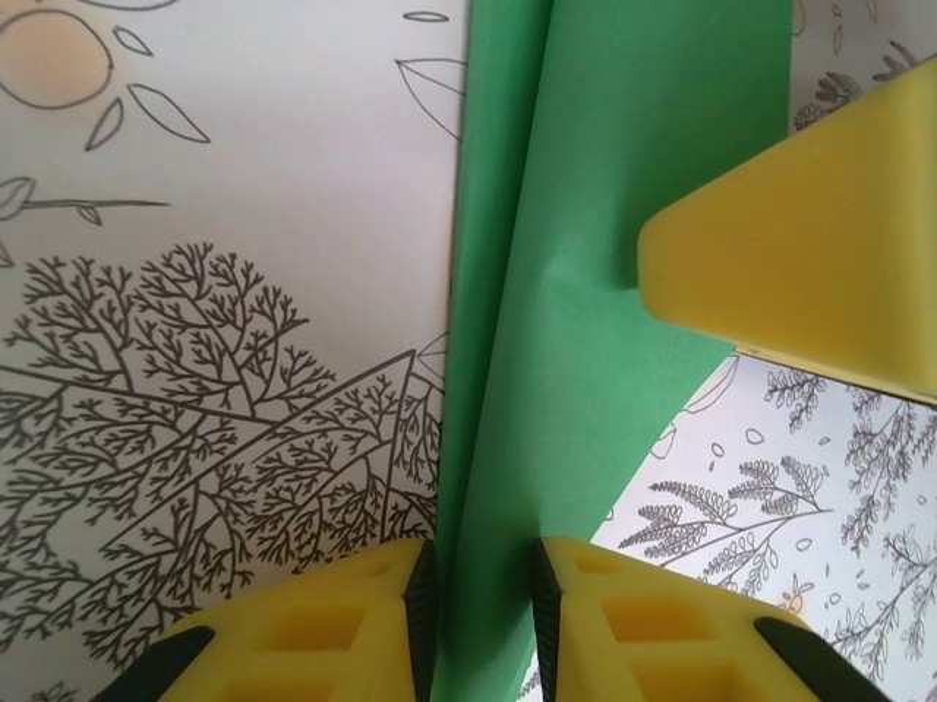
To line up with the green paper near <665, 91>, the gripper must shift right.
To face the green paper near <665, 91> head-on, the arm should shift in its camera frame up.
